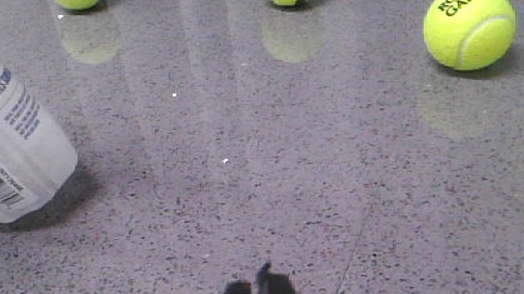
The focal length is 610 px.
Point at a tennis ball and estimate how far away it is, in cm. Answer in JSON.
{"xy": [469, 23], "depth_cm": 43.9}
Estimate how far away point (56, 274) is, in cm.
33.9
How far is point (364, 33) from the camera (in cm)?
55.6
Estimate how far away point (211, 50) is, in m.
0.560
